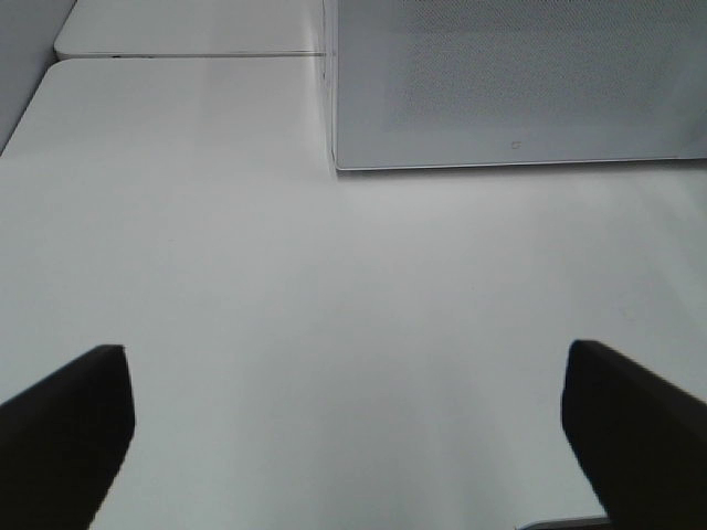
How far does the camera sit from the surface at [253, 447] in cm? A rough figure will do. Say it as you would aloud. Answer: Thirty-six centimetres
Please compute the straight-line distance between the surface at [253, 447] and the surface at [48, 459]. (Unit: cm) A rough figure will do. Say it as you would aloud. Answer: Twenty-nine centimetres
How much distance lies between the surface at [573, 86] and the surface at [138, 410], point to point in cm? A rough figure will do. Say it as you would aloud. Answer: Forty-two centimetres
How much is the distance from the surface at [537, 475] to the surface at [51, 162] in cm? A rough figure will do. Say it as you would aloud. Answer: Fifty-one centimetres
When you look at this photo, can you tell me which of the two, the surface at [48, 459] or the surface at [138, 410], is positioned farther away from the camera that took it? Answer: The surface at [138, 410]
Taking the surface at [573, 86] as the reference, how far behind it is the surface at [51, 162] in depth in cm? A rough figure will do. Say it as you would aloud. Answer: Eight centimetres
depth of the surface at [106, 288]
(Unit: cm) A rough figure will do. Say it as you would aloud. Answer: Forty-four centimetres
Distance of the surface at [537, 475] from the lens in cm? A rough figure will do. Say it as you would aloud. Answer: Thirty-five centimetres
